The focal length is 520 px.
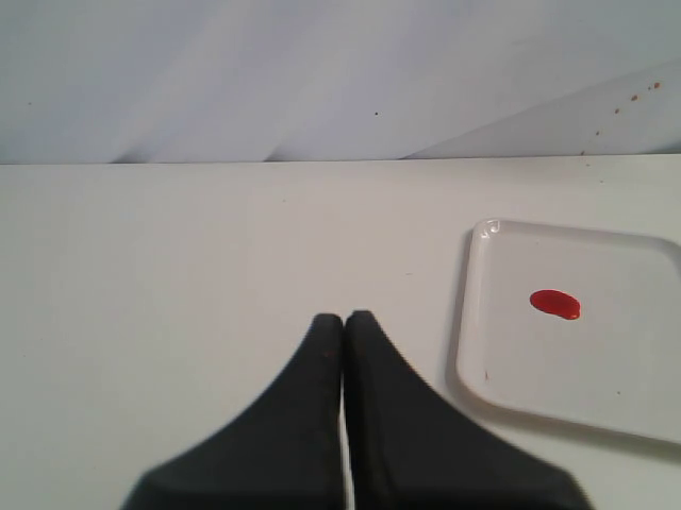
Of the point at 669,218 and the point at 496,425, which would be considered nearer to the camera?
the point at 496,425

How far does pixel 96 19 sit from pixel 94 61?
0.052 metres

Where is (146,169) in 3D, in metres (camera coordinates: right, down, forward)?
(-0.263, -0.085, 0.719)

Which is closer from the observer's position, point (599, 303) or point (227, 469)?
point (227, 469)

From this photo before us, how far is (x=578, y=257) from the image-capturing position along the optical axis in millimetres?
503

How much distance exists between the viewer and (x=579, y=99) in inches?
26.49

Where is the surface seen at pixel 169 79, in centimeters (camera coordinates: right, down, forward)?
(-20.8, -18.8, 65.0)

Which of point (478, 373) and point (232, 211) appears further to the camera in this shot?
point (232, 211)

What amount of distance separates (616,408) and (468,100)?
43.0 centimetres

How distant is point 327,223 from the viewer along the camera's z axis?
577 mm

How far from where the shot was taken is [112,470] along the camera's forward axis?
31.7 centimetres

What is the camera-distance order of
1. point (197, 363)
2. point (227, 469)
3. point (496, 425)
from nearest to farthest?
1. point (227, 469)
2. point (496, 425)
3. point (197, 363)

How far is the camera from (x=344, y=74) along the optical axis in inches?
25.53

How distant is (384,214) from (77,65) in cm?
41.1

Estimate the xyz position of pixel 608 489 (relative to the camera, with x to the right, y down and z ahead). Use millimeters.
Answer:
(152, 146, 299)

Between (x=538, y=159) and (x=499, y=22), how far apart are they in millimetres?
199

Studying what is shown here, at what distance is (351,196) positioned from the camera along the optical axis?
0.635 m

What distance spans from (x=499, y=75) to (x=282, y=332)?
1.419 ft

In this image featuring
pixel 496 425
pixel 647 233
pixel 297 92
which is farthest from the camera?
pixel 297 92

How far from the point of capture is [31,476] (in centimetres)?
31.4

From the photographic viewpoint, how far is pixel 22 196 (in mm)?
655

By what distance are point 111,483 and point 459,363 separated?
23.9cm

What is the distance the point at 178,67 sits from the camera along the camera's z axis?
0.640 m
